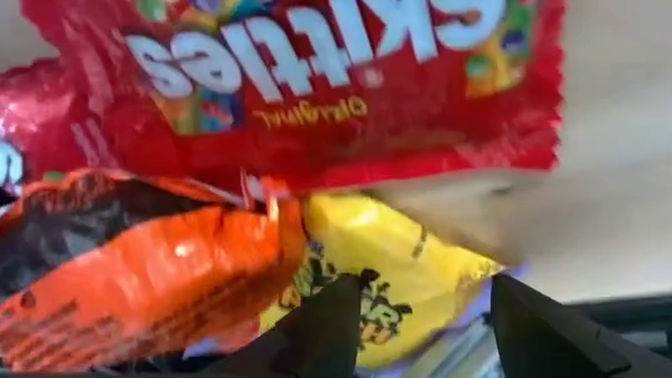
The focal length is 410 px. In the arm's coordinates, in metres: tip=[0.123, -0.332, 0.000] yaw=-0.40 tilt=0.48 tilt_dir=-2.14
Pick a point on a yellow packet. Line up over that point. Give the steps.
Yellow packet: pixel (379, 278)
Spot straight below the gripper: (430, 292)
Offset right in the picture ≈ -0.014 m
Offset up in the picture ≈ 0.005 m
Picture right, in the arm's axes = (cos(yaw), sin(yaw)) = (cos(-0.40), sin(-0.40)) = (0.921, -0.389)
Picture up, in the arm's axes = (-sin(yaw), cos(yaw)) = (0.389, 0.921)
Move = offset right · picture right + offset up · picture up = -0.014 · (0.921, -0.389) + 0.005 · (0.389, 0.921) = (-0.011, 0.010) m
Target = tip + move = (0.123, -0.332) + (-0.011, 0.010) = (0.112, -0.322) m
Length of the move = √((-0.011)² + 0.010²) = 0.015 m
Lined up already (within 0.02 m)? 0.015 < 0.02, so yes
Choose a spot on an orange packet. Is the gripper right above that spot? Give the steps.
Orange packet: pixel (142, 278)
Spot straight below the gripper: (430, 292)
Offset right in the picture ≈ -0.052 m
Offset up in the picture ≈ 0.036 m
Picture right, in the arm's axes = (cos(yaw), sin(yaw)) = (cos(-0.40), sin(-0.40)) = (0.921, -0.389)
Picture up, in the arm's axes = (-sin(yaw), cos(yaw)) = (0.389, 0.921)
Move = offset right · picture right + offset up · picture up = -0.052 · (0.921, -0.389) + 0.036 · (0.389, 0.921) = (-0.034, 0.053) m
Target = tip + move = (0.123, -0.332) + (-0.034, 0.053) = (0.089, -0.279) m
Length of the move = √((-0.034)² + 0.053²) = 0.063 m
Lined up (within 0.02 m)? 0.063 ≥ 0.02, so no
